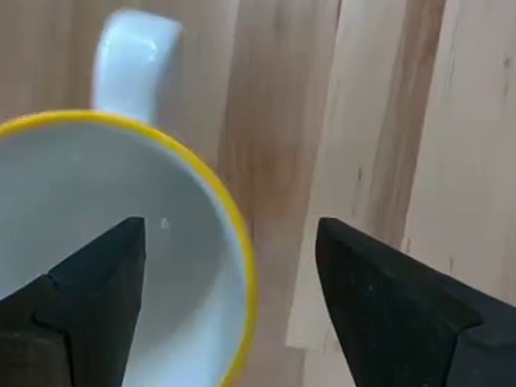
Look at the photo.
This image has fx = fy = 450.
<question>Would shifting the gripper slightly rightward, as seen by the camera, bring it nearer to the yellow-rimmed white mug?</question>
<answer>No</answer>
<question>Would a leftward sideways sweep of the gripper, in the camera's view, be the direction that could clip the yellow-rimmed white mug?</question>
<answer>Yes</answer>
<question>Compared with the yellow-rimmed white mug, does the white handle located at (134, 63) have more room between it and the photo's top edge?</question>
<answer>No</answer>
